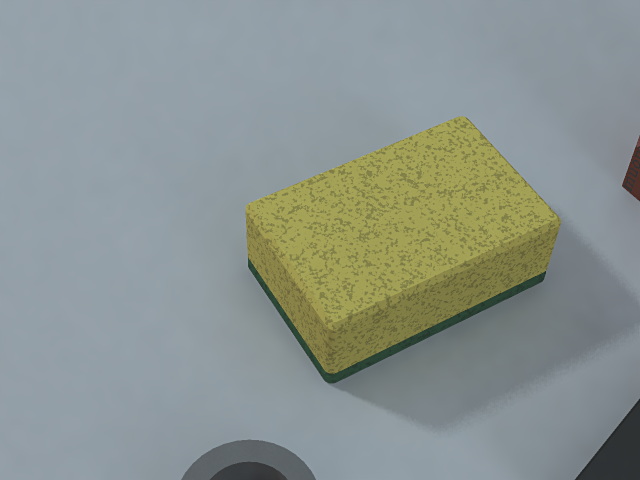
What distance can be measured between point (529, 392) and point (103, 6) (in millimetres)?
287

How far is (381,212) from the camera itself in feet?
1.346

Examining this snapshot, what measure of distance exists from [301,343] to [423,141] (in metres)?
0.094

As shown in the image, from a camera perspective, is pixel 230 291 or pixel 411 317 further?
pixel 230 291

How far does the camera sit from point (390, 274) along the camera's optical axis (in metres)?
0.392

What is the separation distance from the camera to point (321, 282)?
0.389 meters

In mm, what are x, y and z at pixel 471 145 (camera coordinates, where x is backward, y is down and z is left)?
(-433, -38, -60)

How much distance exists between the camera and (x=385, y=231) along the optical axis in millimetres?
405

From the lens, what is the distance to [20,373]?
0.407 metres

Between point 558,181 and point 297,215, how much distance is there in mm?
131

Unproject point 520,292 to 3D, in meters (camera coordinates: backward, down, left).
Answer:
(-0.435, 0.021, -0.080)

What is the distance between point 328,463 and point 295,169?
0.465 ft

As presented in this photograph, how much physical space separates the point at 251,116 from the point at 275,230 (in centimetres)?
10.6

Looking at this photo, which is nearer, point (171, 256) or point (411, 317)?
point (411, 317)

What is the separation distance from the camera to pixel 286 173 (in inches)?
18.64

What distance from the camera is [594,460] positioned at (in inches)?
14.00

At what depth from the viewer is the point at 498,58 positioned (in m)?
0.523

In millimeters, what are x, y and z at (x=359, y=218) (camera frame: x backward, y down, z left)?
(-408, -8, -15)

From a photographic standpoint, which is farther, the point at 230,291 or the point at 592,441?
the point at 230,291

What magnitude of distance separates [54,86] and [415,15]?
179mm

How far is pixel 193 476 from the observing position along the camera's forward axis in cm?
36.1
